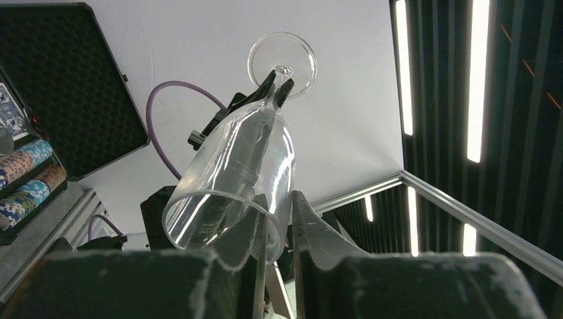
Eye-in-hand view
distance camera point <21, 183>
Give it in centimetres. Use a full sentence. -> The camera sees point <21, 183> at a depth of 45.7 cm.
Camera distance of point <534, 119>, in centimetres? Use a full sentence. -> Looking through the camera, point <534, 119> is about 154.9 cm away.
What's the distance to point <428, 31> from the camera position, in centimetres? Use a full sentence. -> Point <428, 31> is at a depth of 207.2 cm.
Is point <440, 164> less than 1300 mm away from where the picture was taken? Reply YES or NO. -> NO
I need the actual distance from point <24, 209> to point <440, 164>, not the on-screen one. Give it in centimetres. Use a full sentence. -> Measured in 3D, the distance from point <24, 209> to point <440, 164> is 255.2 cm.
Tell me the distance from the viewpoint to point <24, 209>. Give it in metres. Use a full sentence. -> Relative to the camera, point <24, 209> sits at a depth of 0.427 m.
